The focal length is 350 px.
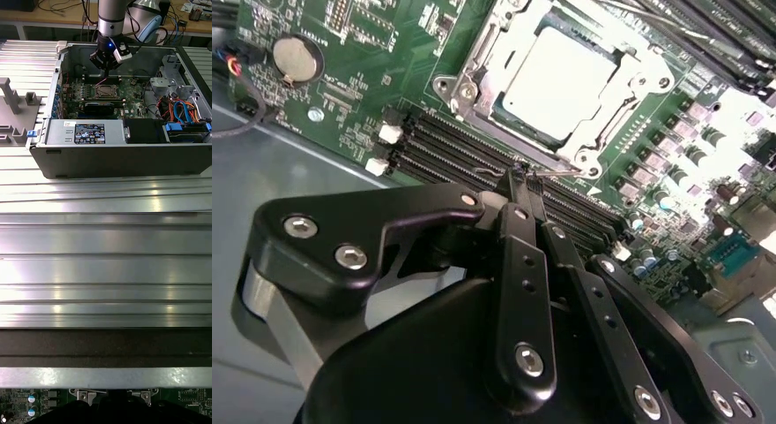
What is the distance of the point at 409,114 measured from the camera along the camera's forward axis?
170mm

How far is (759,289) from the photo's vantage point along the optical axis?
0.658 ft

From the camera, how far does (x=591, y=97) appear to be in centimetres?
16.8

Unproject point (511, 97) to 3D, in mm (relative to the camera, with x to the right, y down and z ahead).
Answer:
(9, -54, 168)

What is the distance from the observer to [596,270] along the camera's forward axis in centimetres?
11.5

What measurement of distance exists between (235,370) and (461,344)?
0.305 metres

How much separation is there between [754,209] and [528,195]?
0.147 metres

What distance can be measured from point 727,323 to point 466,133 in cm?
18.6

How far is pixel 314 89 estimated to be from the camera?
0.580 feet

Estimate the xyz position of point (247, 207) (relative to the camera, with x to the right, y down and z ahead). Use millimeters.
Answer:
(-152, -1, 214)

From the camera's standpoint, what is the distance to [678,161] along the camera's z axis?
19.2 cm

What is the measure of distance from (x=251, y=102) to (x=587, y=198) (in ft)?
0.617

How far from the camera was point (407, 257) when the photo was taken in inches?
3.96

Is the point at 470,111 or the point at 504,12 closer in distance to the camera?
the point at 504,12

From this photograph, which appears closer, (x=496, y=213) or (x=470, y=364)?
(x=470, y=364)

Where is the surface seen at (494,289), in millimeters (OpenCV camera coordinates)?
(0, 19, 84)

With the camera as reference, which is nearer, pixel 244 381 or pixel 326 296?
pixel 326 296

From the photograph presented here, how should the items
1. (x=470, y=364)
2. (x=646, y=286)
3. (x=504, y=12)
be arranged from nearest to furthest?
(x=470, y=364) → (x=504, y=12) → (x=646, y=286)

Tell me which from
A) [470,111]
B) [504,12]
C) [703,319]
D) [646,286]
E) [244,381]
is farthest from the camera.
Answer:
[244,381]

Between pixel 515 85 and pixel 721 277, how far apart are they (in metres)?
0.181

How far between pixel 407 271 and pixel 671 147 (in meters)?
0.151

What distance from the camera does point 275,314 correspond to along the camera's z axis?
71 millimetres

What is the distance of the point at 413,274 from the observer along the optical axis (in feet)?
0.342
